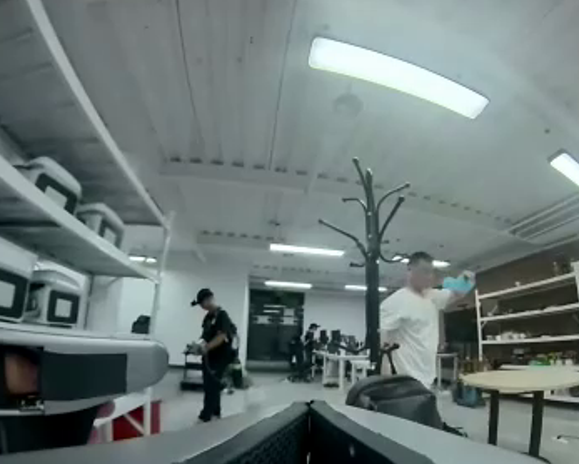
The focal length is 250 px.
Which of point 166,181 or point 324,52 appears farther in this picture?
point 166,181

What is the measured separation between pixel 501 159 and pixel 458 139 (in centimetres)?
64.2

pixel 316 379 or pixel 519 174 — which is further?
pixel 316 379

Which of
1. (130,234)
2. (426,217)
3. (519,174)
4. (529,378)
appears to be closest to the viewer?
(529,378)

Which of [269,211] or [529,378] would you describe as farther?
[269,211]

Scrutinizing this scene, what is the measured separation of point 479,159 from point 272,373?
5339mm

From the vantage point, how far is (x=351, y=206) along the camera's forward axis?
11.277 feet

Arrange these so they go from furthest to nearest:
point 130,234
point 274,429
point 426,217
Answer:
1. point 130,234
2. point 426,217
3. point 274,429

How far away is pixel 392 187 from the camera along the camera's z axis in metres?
2.988

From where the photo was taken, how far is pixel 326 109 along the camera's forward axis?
207.5 cm

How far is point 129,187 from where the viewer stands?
1.403m

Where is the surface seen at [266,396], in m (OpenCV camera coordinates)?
(-0.446, 2.842, 3.795)

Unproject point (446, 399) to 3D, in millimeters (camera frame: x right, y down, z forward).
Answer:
(2604, 2677, 3110)

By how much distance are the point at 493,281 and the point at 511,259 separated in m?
0.517

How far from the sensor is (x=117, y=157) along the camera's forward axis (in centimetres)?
112.3

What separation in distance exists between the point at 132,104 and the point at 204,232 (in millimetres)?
2904

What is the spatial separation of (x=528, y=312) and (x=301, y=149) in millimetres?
3961

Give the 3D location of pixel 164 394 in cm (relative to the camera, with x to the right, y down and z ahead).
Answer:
(-209.5, 254.5, 332.8)

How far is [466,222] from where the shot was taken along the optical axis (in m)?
3.117

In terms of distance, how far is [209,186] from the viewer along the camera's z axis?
323.5 centimetres

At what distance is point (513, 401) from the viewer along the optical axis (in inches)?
95.14

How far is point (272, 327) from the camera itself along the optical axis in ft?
16.611

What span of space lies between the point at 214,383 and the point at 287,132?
267.6 cm
